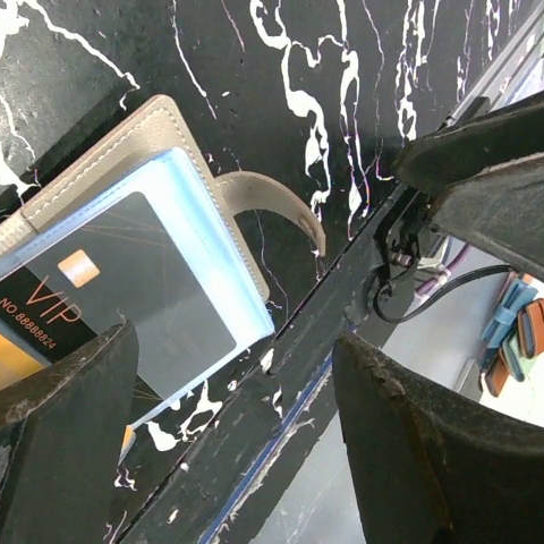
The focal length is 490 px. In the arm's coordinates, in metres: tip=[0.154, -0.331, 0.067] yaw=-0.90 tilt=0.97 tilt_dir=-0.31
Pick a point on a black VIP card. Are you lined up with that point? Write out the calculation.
Black VIP card: at (111, 277)
Spot straight below the gripper: (162, 306)
Error right in the picture ≈ -0.016 m
Error up in the picture ≈ 0.015 m
Picture right, in the arm's axes = (cos(yaw), sin(yaw)) = (cos(-0.90), sin(-0.90)) = (0.622, -0.783)
Picture up, in the arm's axes = (-sin(yaw), cos(yaw)) = (0.783, 0.622)
Move = error right · picture right + error up · picture up = -0.016 · (0.622, -0.783) + 0.015 · (0.783, 0.622) = (0.002, 0.022) m
New position = tip + move = (0.154, -0.331) + (0.002, 0.022) = (0.156, -0.309) m
Length of the move = √(0.002² + 0.022²) = 0.022 m
Lined up (within 0.02 m)? 0.022 ≥ 0.02, so no
